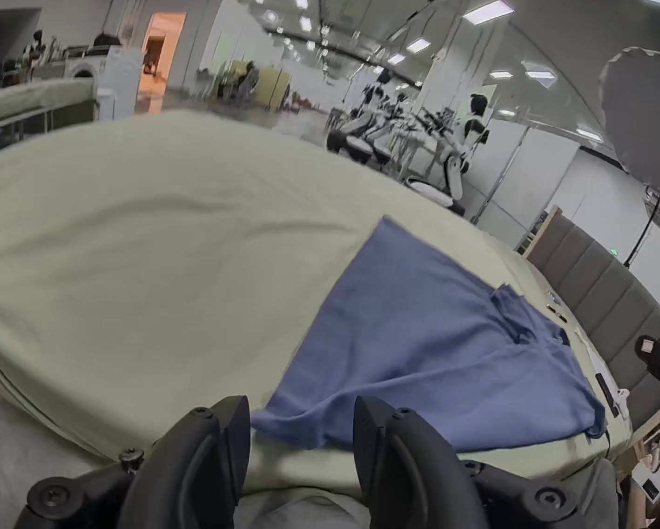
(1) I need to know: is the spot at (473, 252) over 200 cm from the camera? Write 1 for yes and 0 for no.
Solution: 0
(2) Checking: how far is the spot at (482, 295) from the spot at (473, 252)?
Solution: It's about 31.2 cm.
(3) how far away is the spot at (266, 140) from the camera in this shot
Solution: It's 76.5 cm away.
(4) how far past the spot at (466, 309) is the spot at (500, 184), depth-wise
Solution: Approximately 274.9 cm.
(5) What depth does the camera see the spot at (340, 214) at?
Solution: Its depth is about 44.7 cm.
